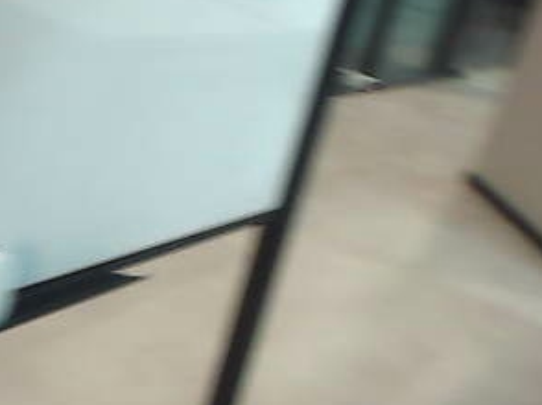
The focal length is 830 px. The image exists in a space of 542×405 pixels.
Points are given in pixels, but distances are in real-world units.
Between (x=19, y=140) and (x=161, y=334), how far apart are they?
4.603 ft

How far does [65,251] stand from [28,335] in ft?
3.874

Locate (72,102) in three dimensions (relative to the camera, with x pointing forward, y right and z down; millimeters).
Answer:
(644, -155, -79)

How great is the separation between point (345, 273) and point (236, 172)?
1657 millimetres

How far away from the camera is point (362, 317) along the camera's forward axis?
7.522 ft

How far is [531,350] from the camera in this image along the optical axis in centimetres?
236.2

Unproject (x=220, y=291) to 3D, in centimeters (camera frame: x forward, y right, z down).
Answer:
(225.2, -13.7, 24.0)

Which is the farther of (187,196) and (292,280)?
(292,280)

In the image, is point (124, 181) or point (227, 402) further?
point (227, 402)

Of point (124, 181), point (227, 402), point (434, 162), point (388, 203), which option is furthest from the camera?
point (434, 162)

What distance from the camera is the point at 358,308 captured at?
7.658 ft

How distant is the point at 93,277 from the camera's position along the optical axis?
0.748 metres

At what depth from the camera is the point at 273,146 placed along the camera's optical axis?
949 millimetres

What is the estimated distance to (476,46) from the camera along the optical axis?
550.8 cm

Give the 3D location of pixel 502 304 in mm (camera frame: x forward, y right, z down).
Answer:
(2601, 695, 307)

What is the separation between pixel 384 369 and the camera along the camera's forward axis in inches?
81.44

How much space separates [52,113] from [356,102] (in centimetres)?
406.0

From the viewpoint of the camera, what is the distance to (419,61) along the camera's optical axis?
202.18 inches

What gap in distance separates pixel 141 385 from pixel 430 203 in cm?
185.2

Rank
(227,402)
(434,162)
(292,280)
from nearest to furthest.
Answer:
(227,402) → (292,280) → (434,162)

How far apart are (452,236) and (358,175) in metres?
0.532

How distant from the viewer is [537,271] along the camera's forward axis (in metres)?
2.923
